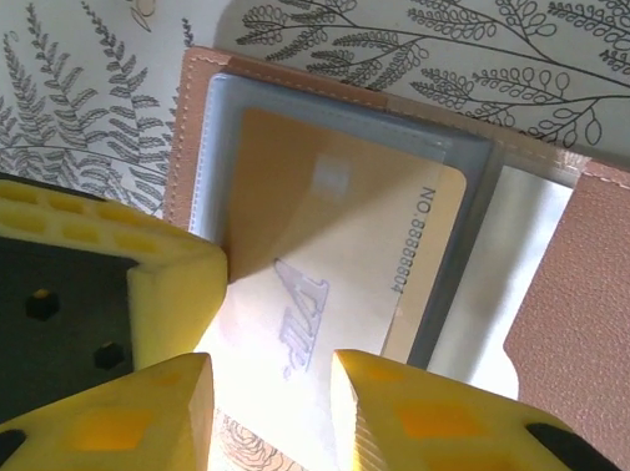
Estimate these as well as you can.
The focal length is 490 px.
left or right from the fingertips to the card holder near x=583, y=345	Right.
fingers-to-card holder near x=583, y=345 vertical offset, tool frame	Up 0.4 cm.
